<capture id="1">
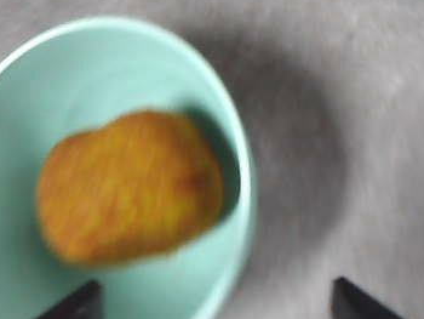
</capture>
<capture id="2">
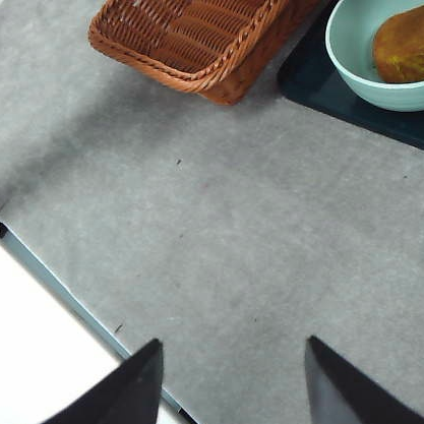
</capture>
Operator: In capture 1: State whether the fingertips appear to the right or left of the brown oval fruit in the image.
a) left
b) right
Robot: b
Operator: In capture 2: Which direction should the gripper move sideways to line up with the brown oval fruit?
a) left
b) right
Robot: b
